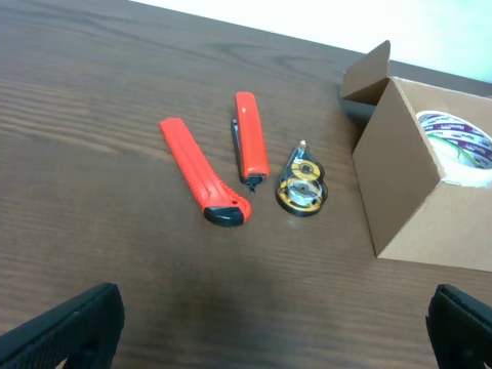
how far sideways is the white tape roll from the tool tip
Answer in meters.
Right by 0.181 m.

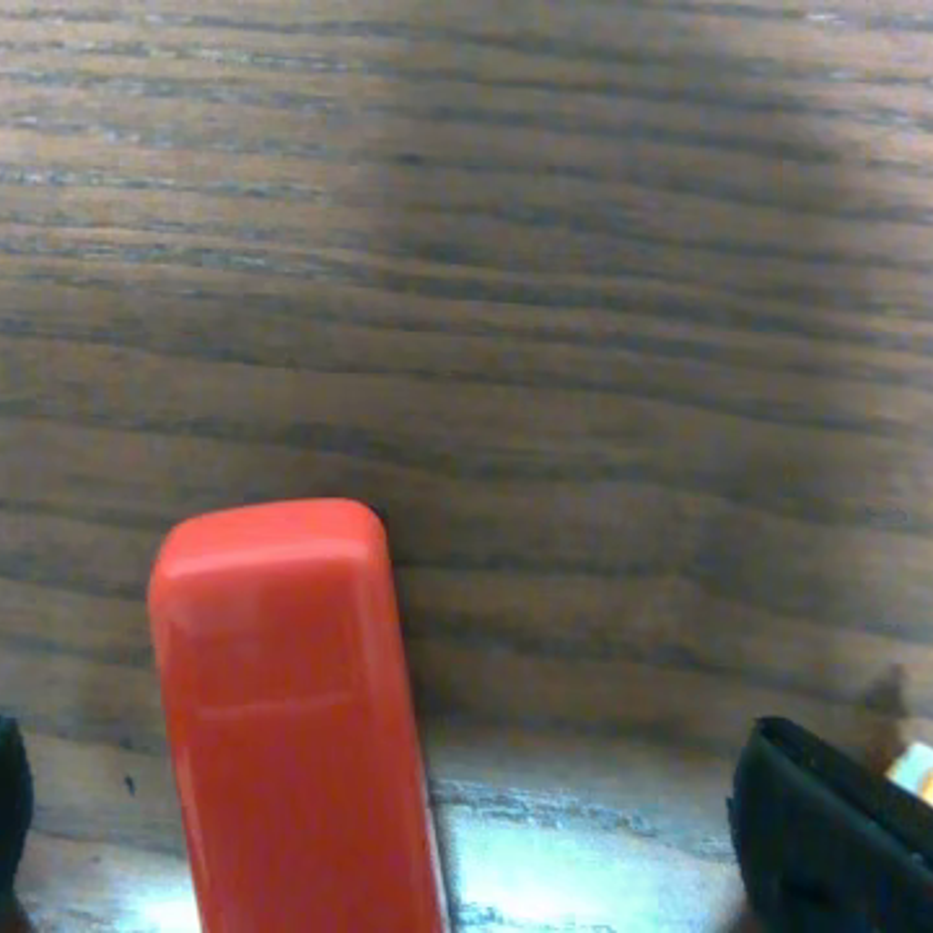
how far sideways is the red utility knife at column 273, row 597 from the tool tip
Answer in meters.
Left by 0.007 m.

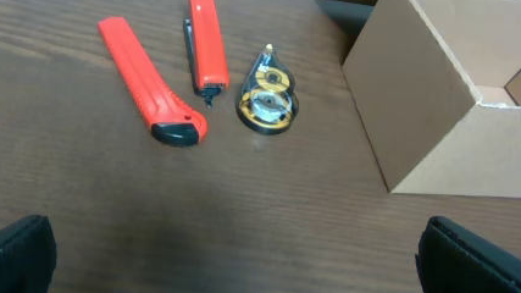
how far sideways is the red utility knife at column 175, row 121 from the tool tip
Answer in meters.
Left by 0.039 m.

